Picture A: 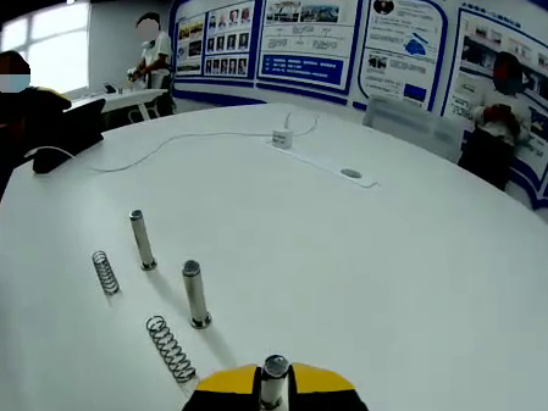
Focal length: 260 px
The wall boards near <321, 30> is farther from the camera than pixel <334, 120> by 101.7 cm.
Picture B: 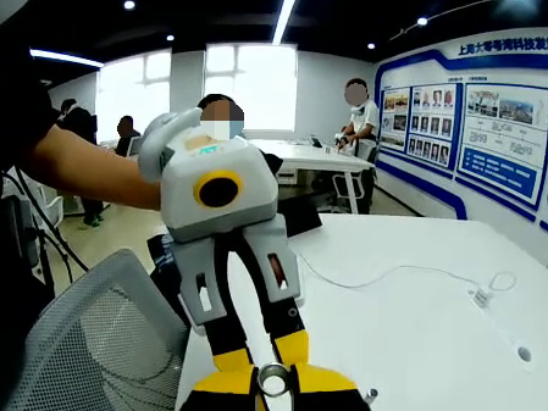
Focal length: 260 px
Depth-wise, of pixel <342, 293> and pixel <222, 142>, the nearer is pixel <222, 142>.
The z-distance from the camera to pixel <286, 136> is 468.5 cm.
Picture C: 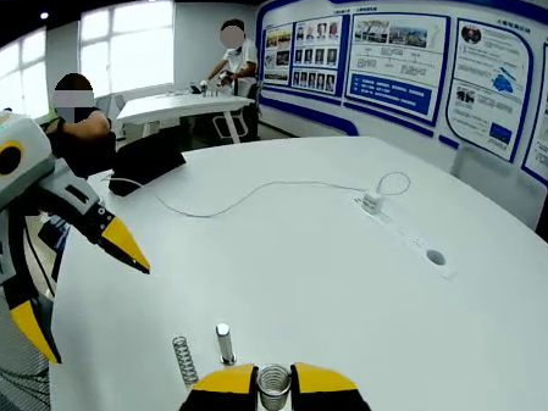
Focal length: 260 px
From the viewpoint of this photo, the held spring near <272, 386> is 9.6 cm away.
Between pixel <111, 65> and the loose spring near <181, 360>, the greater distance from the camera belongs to pixel <111, 65>.
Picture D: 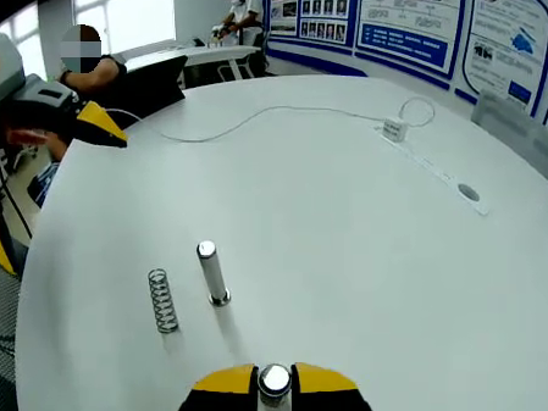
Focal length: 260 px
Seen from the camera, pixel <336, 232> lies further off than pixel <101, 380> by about 11.8 cm.
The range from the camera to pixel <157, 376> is 13.1 cm.
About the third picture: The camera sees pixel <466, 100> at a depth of 149.2 cm.
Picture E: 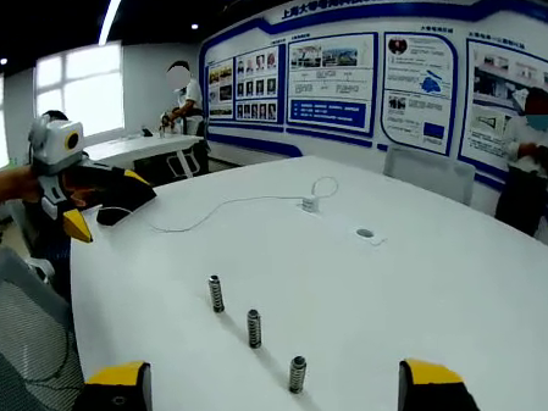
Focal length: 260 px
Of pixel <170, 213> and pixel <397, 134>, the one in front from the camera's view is pixel <170, 213>.
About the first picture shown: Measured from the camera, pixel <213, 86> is 338.8 cm away.
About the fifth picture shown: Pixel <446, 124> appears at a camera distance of 167.9 cm.
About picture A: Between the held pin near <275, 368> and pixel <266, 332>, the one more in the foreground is the held pin near <275, 368>.
